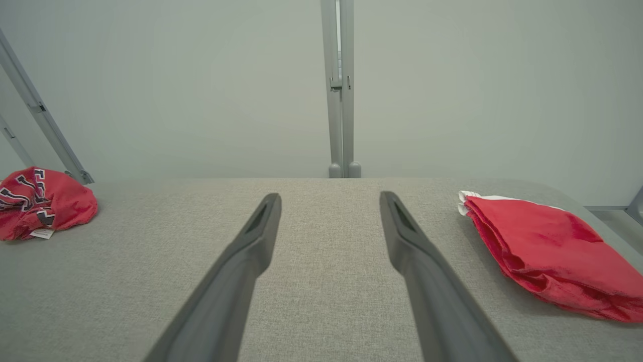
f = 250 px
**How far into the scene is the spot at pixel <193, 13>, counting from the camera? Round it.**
58 cm

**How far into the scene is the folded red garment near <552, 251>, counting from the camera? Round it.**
24 cm

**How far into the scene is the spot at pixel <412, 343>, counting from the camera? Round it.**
22 cm

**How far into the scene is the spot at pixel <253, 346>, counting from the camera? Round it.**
22 cm

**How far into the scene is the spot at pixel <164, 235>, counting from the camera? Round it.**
35 cm

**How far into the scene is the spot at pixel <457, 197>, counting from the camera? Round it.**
39 cm

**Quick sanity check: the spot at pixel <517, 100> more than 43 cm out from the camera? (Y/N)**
Y

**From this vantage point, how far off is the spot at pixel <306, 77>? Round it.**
63 cm

